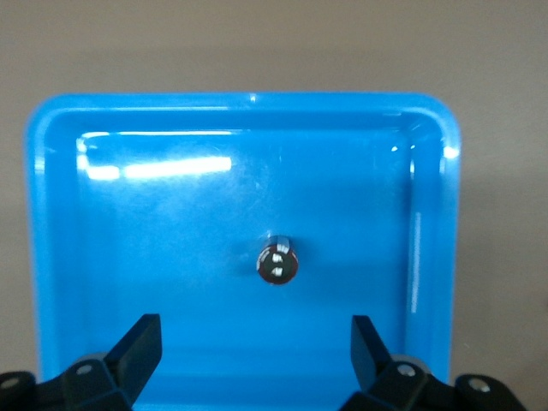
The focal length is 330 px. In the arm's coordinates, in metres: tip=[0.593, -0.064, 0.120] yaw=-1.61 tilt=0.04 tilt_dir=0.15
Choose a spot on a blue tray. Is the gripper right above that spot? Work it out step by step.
Blue tray: at (163, 192)
Spot straight below the gripper: (266, 273)
Gap right in the image ≈ -0.087 m
Gap up in the image ≈ 0.073 m
Image right, in the arm's axes = (cos(yaw), sin(yaw)) = (cos(-1.61), sin(-1.61)) = (-0.039, -0.999)
Image up, in the arm's axes = (-sin(yaw), cos(yaw)) = (0.999, -0.039)
Move = gap right · image right + gap up · image up = -0.087 · (-0.039, -0.999) + 0.073 · (0.999, -0.039) = (0.076, 0.084) m
New position = tip + move = (0.593, -0.064) + (0.076, 0.084) = (0.669, 0.020) m
Distance to move = √(0.076² + 0.084²) = 0.113 m
Lined up (within 0.02 m)? 0.113 ≥ 0.02, so no
